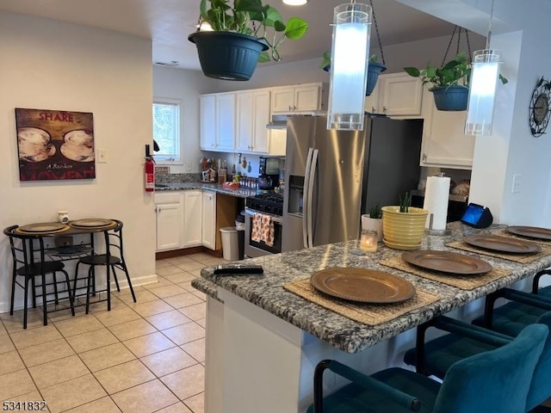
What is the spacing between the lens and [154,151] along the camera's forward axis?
4.44 m

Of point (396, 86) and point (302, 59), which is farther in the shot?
point (302, 59)

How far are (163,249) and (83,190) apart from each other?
1.42 metres

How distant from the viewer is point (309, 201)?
11.7 feet

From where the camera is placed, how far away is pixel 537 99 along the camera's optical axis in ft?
8.90

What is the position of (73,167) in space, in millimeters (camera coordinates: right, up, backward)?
(-1744, 338, -3562)

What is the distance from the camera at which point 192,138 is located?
18.7 feet

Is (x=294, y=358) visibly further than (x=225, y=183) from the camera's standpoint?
No

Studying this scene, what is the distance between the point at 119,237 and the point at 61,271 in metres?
0.57

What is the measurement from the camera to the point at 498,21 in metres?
2.34

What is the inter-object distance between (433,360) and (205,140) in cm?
463

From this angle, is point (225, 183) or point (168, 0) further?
point (225, 183)

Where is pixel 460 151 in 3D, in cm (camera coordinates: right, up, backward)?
(139, 41, -311)

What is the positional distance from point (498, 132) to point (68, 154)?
331cm

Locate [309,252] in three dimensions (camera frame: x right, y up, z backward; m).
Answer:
(0.15, -0.21, -1.85)

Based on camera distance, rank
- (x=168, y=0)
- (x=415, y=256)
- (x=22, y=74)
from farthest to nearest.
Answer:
(x=22, y=74)
(x=168, y=0)
(x=415, y=256)

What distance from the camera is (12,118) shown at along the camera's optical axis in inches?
129

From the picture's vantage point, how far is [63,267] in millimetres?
3350

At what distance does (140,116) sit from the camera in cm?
388

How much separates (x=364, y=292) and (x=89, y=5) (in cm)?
284

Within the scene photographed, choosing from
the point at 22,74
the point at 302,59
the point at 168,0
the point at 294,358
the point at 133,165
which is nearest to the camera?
the point at 294,358

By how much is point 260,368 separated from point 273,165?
12.2 feet

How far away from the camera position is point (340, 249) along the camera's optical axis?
1.94 meters
